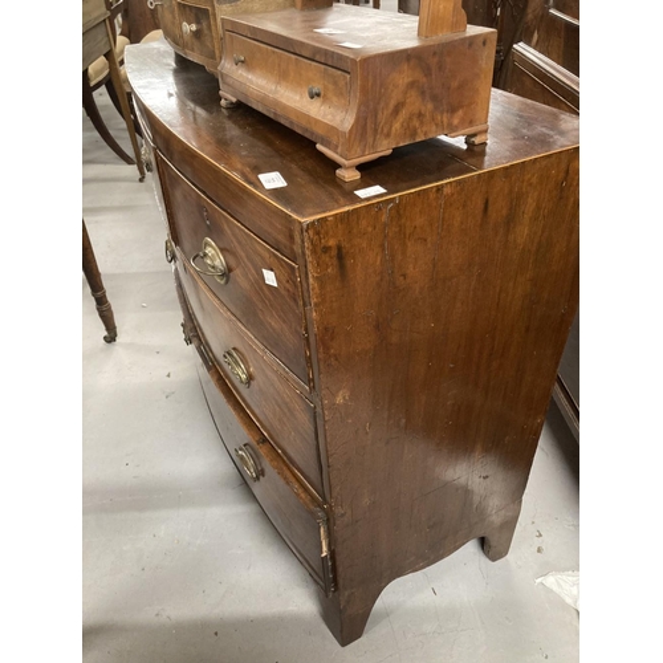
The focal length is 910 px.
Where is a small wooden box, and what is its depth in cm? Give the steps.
Location: (360, 78)
Endpoints: (222, 60), (489, 94)
Size in pixels = √((489 - 222)² + (94 - 60)²) = 269 px
Real size ≈ 37.0 cm
Distance = focal length × real size / size in pixels = 910 × 37.0 / 269 = 125.2 cm
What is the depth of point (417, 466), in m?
1.552
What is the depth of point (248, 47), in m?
1.376
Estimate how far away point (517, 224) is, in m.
1.317
